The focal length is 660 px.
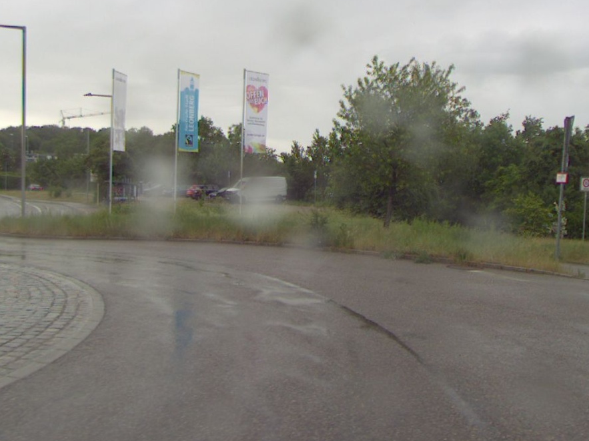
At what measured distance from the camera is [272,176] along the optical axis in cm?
6334

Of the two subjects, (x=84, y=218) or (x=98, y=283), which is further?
(x=84, y=218)

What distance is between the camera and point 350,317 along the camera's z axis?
25.4 ft

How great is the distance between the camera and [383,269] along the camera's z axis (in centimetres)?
1219

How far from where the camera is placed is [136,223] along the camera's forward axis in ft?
72.9

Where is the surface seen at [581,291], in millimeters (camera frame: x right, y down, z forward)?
(4292, 1020, 10109)

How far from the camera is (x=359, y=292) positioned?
952 centimetres

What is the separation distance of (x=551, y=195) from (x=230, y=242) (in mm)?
29513

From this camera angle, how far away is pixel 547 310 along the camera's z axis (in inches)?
335

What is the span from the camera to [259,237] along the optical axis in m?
18.8

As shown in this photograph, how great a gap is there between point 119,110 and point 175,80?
12.4 feet

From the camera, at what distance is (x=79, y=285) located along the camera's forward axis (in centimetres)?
957

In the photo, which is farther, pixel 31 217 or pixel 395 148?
pixel 395 148

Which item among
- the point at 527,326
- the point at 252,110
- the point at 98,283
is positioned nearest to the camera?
the point at 527,326

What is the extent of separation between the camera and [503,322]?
7.72 meters

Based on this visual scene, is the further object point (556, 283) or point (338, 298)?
point (556, 283)

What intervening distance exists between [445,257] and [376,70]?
14040 millimetres

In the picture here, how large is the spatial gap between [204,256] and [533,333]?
26.7ft

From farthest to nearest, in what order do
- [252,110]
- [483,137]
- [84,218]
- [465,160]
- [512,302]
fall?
[483,137], [465,160], [252,110], [84,218], [512,302]

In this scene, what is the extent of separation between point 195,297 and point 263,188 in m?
53.9

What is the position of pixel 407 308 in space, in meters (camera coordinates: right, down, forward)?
(1.44, 1.07, 8.48)

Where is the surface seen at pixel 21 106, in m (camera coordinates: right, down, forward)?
(-11.42, -4.59, 26.81)

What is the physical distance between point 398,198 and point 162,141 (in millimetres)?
39726
